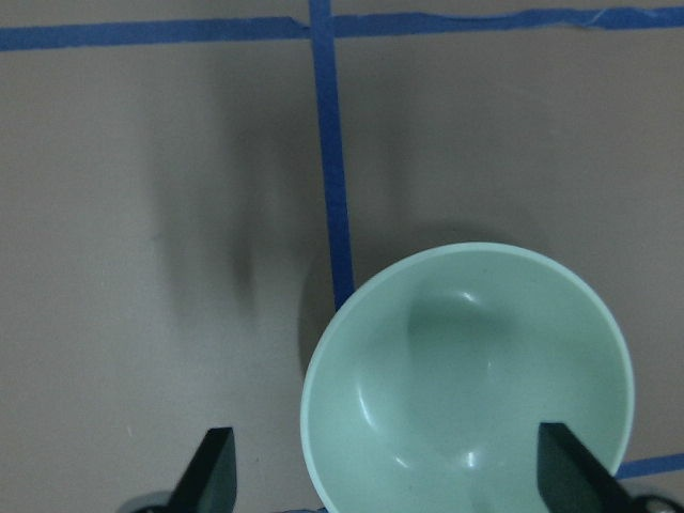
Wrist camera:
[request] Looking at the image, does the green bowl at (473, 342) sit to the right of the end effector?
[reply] Yep
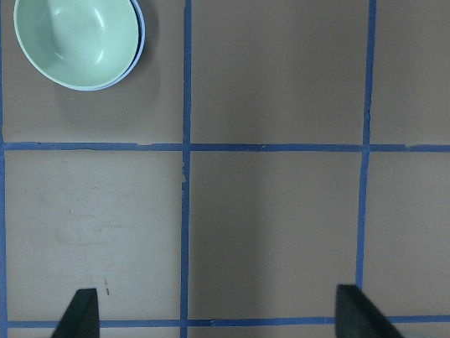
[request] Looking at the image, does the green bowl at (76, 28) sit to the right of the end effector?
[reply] Nope
